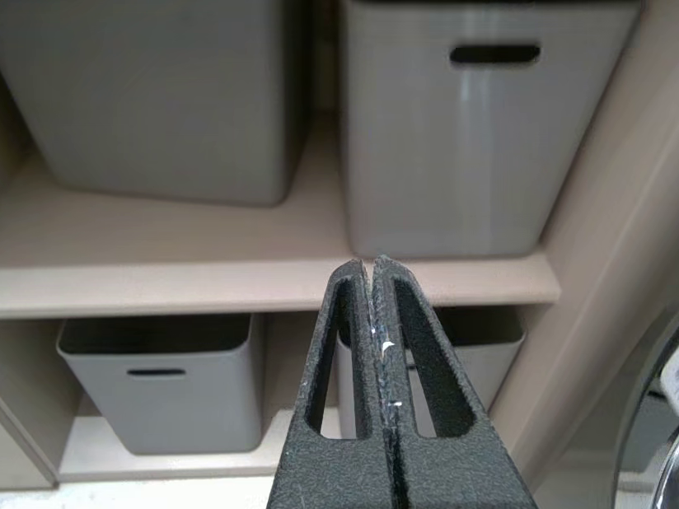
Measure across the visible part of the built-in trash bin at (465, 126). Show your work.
True size ≈ 23.9 cm
Edge pixels: (343, 126), (587, 126)
Size in the image = 587 - 343 = 244 px
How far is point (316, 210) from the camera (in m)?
0.725
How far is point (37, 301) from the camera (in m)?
0.605
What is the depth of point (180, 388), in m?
0.749
